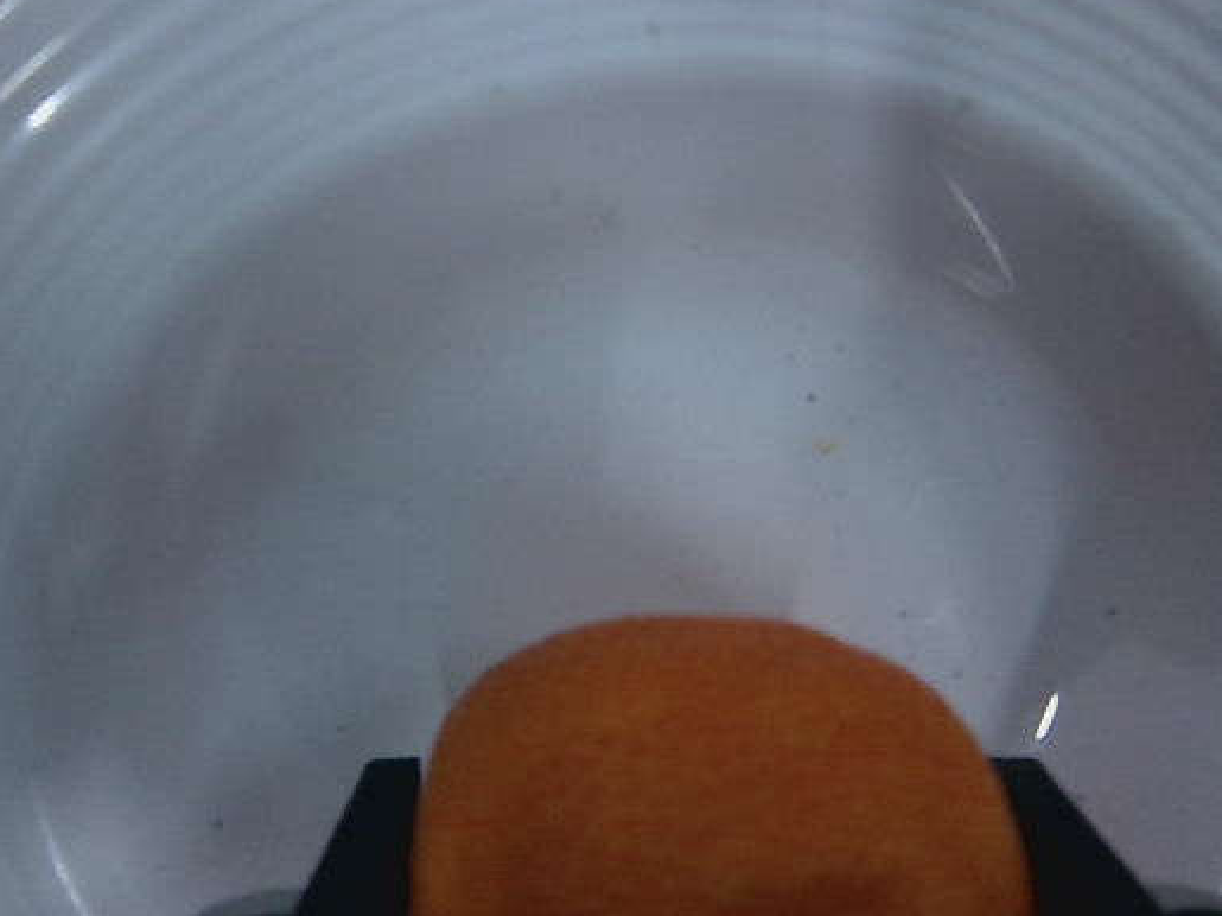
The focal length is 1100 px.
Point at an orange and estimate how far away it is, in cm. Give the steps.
Pixel: (684, 796)
Opposite edges: (425, 796), (1004, 796)
Size in the image = 1004 − 425 = 579 px
Actual size ≈ 6.7 cm
Distance = focal length × actual size ÷ size in the image = 1100 × 6.7 ÷ 579 = 12.7 cm
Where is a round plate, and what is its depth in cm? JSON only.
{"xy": [425, 252], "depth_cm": 13.1}
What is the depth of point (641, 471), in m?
0.154
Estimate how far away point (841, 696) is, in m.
0.128
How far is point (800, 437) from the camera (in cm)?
15.4
